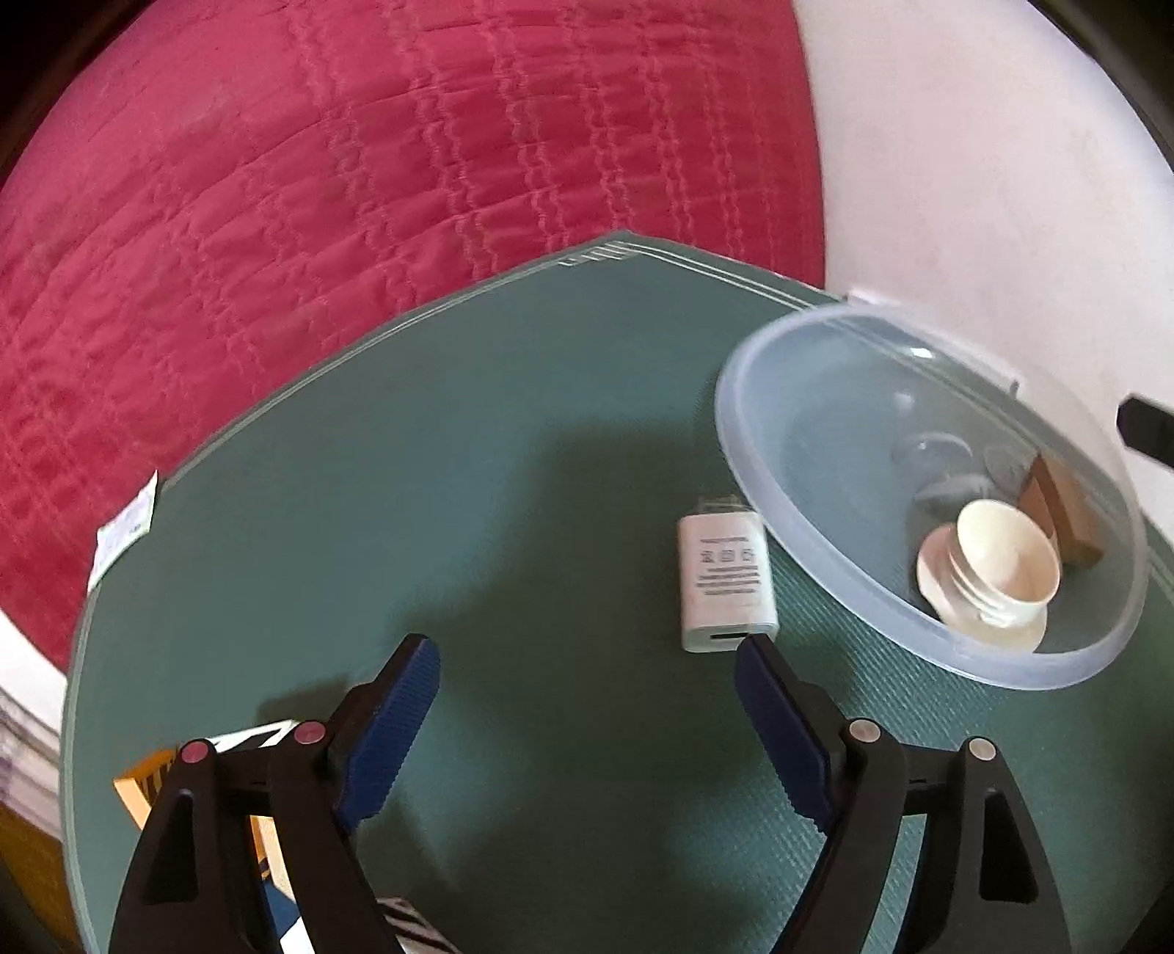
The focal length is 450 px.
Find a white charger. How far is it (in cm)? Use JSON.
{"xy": [727, 594], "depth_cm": 13.3}
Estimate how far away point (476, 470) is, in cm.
22.8
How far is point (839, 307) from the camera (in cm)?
21.9
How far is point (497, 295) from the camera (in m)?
0.400
